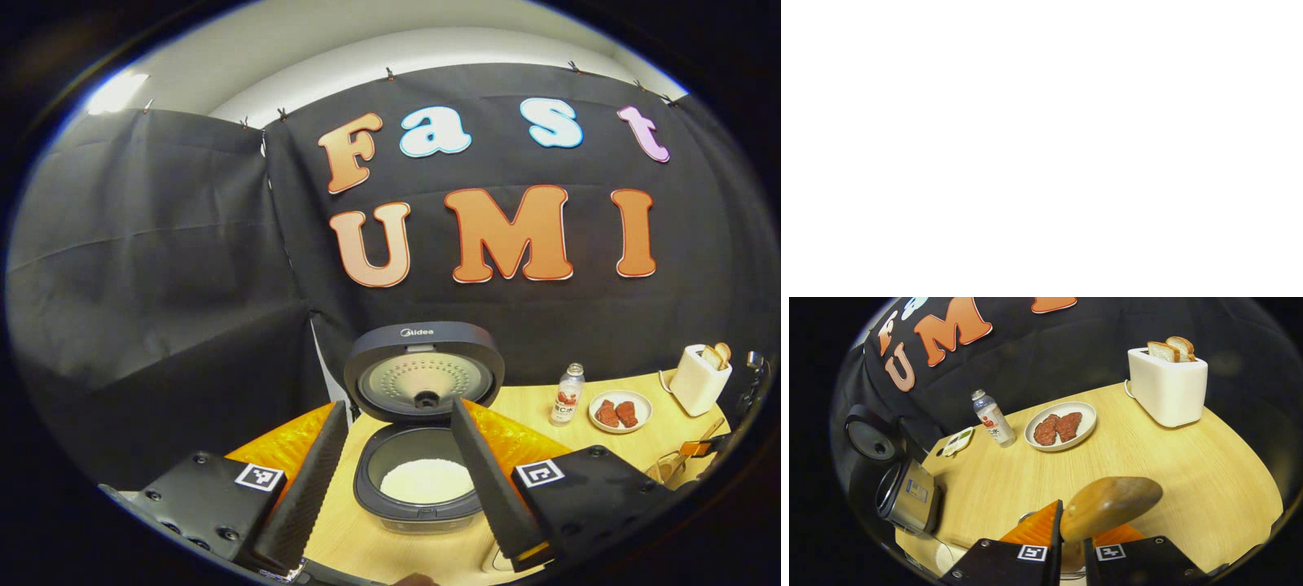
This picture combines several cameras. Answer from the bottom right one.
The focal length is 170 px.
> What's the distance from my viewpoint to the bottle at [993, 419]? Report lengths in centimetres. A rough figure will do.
41 centimetres
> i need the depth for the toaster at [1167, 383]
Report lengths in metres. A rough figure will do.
0.21 metres
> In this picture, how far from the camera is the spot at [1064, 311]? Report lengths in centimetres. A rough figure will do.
37 centimetres
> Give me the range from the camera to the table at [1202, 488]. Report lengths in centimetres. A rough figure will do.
16 centimetres
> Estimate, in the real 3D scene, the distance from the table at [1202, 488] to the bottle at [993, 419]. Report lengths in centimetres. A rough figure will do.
48 centimetres
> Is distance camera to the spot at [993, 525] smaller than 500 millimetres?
yes
